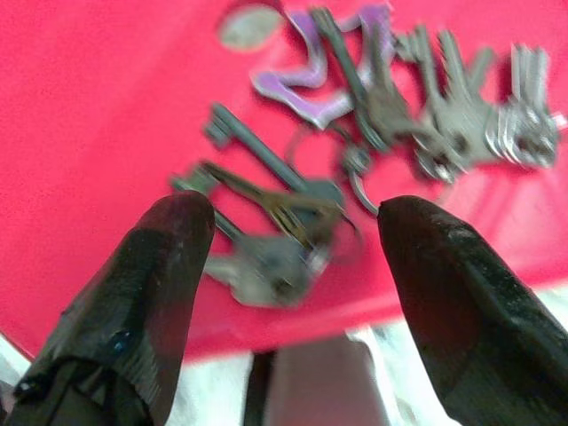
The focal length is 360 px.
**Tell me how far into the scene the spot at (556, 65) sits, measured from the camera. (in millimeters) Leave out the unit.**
122

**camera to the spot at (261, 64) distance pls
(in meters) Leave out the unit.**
0.142

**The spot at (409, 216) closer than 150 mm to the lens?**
Yes

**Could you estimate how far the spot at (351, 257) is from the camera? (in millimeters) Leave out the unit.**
115

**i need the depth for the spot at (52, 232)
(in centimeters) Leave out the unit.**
13.4

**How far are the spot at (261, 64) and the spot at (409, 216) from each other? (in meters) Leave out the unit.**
0.091

